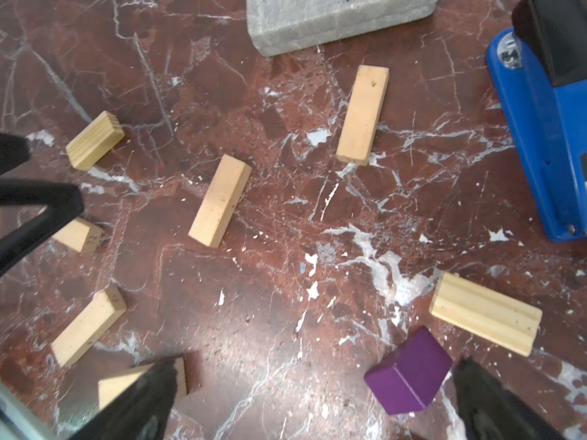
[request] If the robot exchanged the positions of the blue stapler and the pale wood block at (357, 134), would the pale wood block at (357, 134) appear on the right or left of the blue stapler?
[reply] Right.
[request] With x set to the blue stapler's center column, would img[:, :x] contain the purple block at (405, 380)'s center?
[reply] Yes.
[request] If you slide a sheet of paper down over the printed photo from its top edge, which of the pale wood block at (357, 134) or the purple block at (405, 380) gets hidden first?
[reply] The pale wood block.
